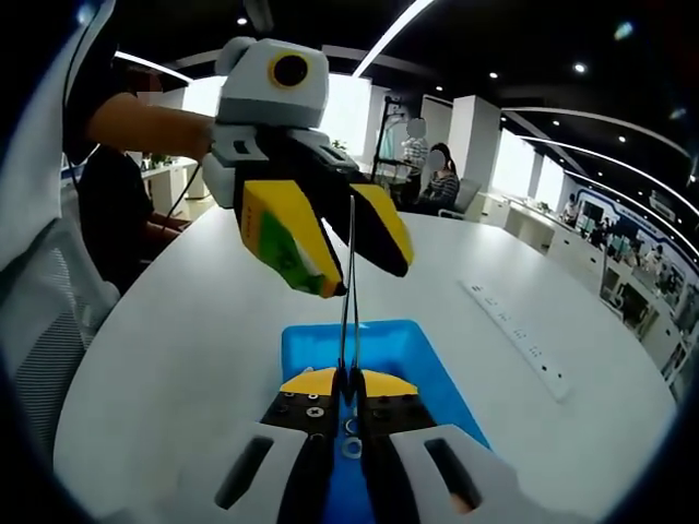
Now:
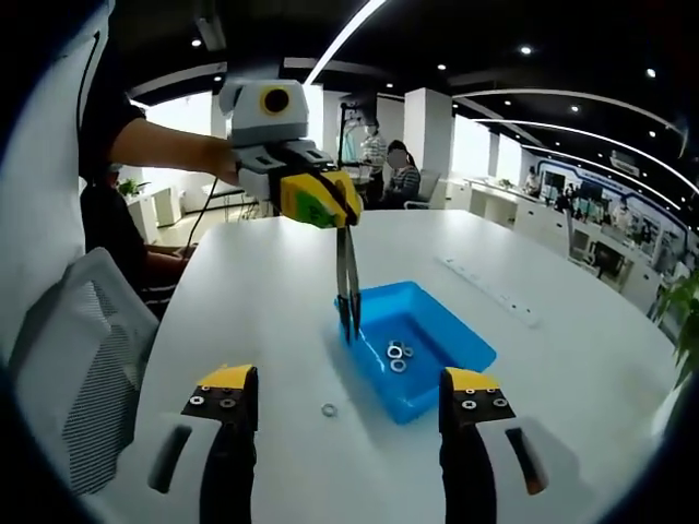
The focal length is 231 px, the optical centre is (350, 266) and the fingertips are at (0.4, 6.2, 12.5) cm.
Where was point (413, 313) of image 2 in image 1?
[403, 365]
